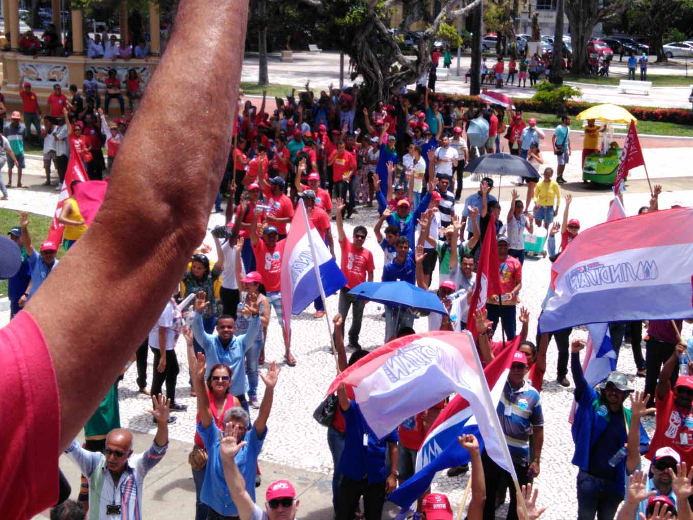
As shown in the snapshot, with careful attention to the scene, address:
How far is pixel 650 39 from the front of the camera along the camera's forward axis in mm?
67817

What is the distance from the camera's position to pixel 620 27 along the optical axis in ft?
235

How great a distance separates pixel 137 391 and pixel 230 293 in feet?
5.86

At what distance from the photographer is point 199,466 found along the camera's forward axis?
6999 millimetres

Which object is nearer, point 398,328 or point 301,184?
point 398,328

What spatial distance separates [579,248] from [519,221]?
464 centimetres

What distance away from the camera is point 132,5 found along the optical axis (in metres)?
28.5

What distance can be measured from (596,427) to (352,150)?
13.5 metres

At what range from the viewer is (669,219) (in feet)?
27.4

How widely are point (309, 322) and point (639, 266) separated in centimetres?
611

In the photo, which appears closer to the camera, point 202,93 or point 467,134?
point 202,93

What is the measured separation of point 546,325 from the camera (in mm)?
8554

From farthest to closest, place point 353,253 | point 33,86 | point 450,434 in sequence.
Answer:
point 33,86, point 353,253, point 450,434

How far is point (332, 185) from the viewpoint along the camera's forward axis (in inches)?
779

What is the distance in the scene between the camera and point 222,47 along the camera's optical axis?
3.86ft

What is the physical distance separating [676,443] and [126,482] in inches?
159

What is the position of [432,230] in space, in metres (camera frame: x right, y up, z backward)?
(1.30, 0.45, -14.68)

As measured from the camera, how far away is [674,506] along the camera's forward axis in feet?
18.0

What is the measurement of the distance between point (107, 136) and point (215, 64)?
2122cm

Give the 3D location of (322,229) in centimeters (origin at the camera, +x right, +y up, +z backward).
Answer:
(-30, 38, -1215)

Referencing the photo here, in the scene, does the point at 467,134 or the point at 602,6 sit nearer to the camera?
the point at 467,134

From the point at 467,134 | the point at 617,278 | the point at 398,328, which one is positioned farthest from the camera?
the point at 467,134

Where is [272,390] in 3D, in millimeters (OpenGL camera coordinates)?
(-538, -955, -7122)
